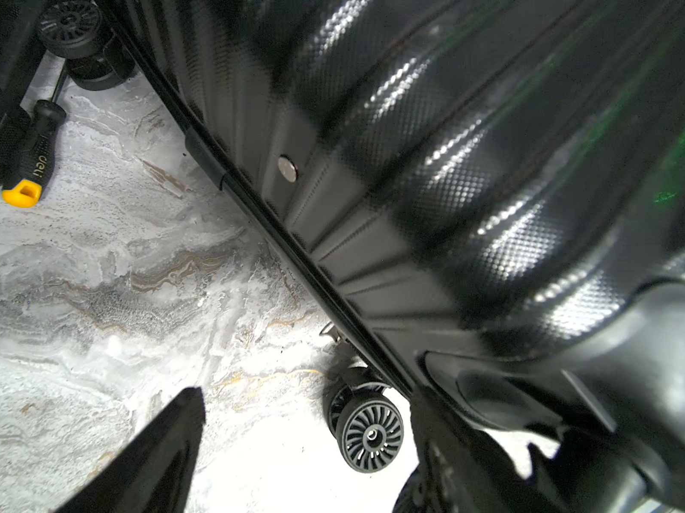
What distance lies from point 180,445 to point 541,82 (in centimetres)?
12.5

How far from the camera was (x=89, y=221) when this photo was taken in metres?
0.222

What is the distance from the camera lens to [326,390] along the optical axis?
0.844ft

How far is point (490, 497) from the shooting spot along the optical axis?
63 millimetres

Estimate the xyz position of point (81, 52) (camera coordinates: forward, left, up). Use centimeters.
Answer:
(21.0, 21.5, 15.8)

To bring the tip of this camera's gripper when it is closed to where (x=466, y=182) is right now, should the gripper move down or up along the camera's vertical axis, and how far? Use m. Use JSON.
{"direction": "up", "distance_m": 0.065}

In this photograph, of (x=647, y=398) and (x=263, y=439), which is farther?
(x=263, y=439)

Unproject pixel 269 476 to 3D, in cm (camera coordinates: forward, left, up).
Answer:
(23.3, 6.0, -16.7)

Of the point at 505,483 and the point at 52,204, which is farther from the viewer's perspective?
the point at 52,204

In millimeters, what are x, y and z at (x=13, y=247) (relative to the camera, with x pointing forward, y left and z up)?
(203, 264, 6)

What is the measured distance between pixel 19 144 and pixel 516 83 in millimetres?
330

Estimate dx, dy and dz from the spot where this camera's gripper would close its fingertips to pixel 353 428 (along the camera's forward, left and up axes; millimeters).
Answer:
(129, -18, -75)

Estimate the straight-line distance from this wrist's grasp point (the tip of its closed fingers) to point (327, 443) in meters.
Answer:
0.185

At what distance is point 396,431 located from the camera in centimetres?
23.7

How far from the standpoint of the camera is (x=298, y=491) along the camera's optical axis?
0.238 m

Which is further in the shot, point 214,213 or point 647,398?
point 214,213

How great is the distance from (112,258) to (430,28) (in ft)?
0.883

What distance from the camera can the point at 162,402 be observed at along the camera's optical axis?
21.8 cm

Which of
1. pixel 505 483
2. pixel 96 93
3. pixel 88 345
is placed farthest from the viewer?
pixel 96 93

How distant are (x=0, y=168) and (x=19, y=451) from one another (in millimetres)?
198

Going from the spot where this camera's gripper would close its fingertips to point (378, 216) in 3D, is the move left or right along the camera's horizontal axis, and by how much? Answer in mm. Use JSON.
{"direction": "right", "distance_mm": 21}

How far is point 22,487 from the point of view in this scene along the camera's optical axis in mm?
185

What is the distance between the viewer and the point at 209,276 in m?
0.243

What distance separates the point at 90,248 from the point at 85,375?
0.312 feet

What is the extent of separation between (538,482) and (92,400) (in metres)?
0.276

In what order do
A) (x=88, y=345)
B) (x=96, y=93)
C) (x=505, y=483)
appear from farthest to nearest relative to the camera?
(x=96, y=93), (x=88, y=345), (x=505, y=483)

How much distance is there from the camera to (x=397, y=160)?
0.081 m
